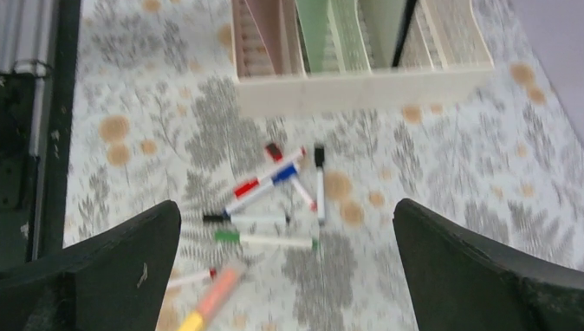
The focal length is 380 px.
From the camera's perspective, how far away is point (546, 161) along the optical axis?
1.714 ft

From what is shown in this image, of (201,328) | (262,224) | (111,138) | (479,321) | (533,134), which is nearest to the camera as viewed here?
(479,321)

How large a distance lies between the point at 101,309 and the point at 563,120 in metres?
0.65

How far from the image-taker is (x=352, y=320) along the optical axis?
16.80 inches

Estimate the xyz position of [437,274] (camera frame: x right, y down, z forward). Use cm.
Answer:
(4.1, 3.1, 10.7)

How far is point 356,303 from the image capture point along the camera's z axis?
43.4 cm

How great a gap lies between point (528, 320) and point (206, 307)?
1.276 ft

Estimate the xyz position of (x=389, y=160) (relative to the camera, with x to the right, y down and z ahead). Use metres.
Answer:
(0.131, -0.006, 0.506)

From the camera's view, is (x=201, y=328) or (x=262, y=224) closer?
(x=201, y=328)

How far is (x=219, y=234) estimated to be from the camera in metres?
0.45

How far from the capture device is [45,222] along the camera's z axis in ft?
1.47

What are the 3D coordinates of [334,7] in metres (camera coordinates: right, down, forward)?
(0.065, -0.248, 0.583)

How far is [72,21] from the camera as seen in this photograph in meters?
0.57

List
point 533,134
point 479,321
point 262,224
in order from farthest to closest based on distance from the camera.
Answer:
point 533,134 > point 262,224 > point 479,321

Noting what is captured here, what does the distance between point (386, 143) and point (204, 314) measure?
0.32 meters

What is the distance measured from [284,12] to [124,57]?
0.24 m

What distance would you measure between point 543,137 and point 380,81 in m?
0.27

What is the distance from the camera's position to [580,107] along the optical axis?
53.2 centimetres

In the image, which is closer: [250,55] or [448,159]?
[448,159]

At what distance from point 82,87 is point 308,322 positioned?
1.425ft

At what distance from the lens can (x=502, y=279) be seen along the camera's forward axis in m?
0.07

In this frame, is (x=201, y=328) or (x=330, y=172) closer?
(x=201, y=328)

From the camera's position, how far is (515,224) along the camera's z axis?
483 mm
